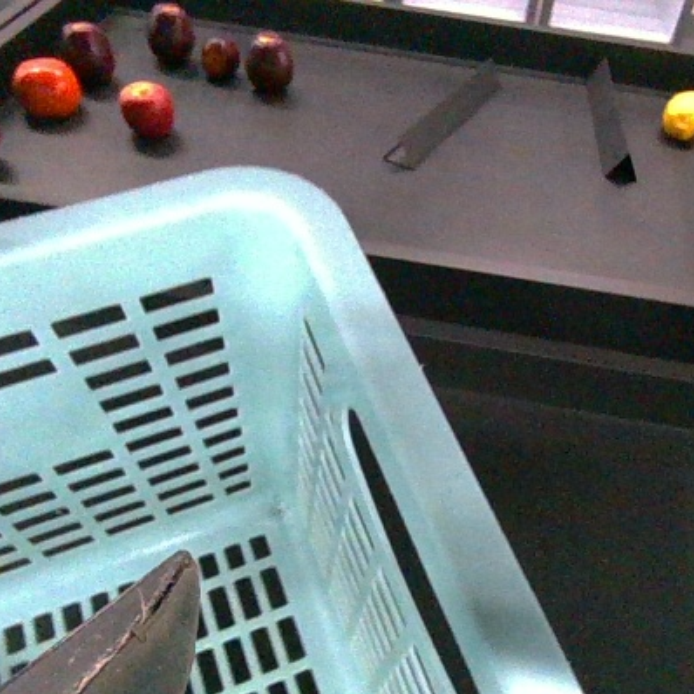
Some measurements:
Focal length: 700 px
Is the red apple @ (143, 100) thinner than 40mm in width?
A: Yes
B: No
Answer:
B: No
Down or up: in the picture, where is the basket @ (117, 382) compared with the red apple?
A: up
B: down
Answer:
B: down
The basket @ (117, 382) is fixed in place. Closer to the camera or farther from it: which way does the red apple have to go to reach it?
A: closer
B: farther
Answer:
A: closer
